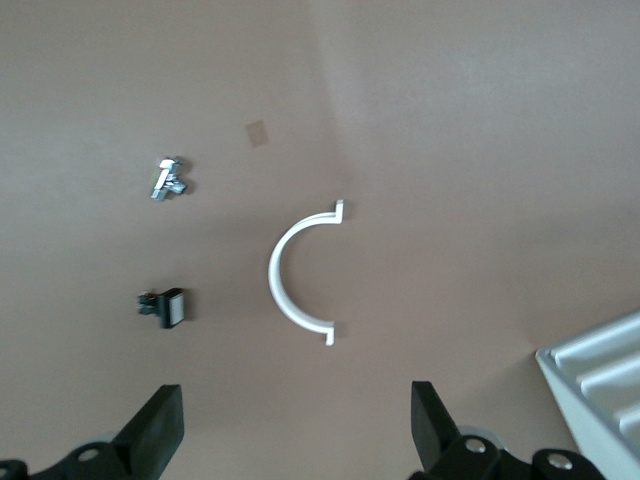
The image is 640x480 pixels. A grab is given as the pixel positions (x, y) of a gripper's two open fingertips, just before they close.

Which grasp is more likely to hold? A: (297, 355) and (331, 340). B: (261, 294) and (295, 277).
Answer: B

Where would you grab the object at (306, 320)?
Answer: [[264, 266], [286, 268]]

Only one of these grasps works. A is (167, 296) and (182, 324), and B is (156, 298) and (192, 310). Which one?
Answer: B

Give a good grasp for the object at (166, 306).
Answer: [[162, 285], [177, 327]]

